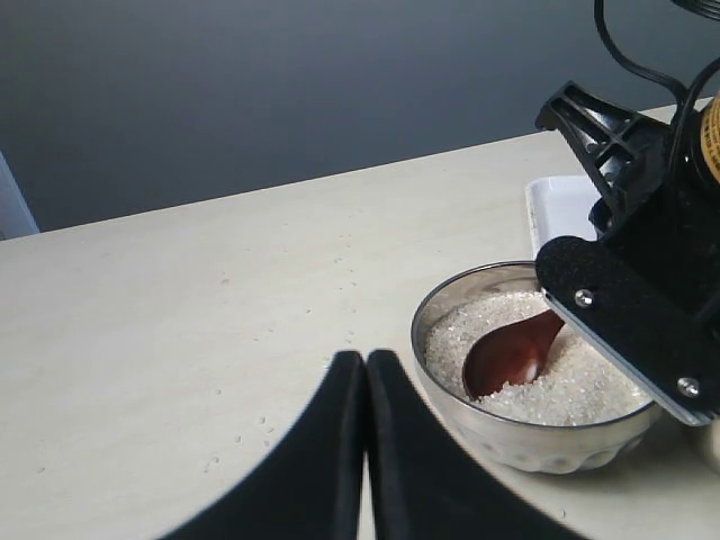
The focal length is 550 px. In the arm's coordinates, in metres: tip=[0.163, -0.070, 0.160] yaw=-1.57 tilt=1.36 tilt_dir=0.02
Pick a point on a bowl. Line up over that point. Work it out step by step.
Bowl: at (512, 444)
Where the gripper would land: below the image
Offset right in the image ≈ 0.063 m
Offset up in the image ≈ 0.099 m
Image right, in the arm's axes = (cos(yaw), sin(yaw)) = (cos(-1.57), sin(-1.57)) = (0.001, -1.000)
Image up, in the arm's axes = (-sin(yaw), cos(yaw)) = (1.000, 0.001)
Move = offset right * image right + offset up * image up = 0.063 * (0.001, -1.000) + 0.099 * (1.000, 0.001) = (0.099, -0.063) m
Target = tip + move = (0.163, -0.070) + (0.099, -0.063) = (0.262, -0.133) m
Length of the move = sqrt(0.099^2 + (-0.063)^2) = 0.117 m
Lined up to begin with (within 0.02 m)? 0.117 >= 0.02, so no
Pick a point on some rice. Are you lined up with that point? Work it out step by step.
Rice: at (591, 377)
Where the gripper would land: below the image
Offset right in the image ≈ 0.125 m
Offset up in the image ≈ 0.159 m
Image right, in the arm's axes = (cos(yaw), sin(yaw)) = (cos(-1.57), sin(-1.57)) = (0.001, -1.000)
Image up, in the arm's axes = (-sin(yaw), cos(yaw)) = (1.000, 0.001)
Move = offset right * image right + offset up * image up = 0.125 * (0.001, -1.000) + 0.159 * (1.000, 0.001) = (0.159, -0.125) m
Target = tip + move = (0.163, -0.070) + (0.159, -0.125) = (0.322, -0.195) m
Length of the move = sqrt(0.159^2 + (-0.125)^2) = 0.202 m
Lined up (within 0.02 m)? 0.202 >= 0.02, so no
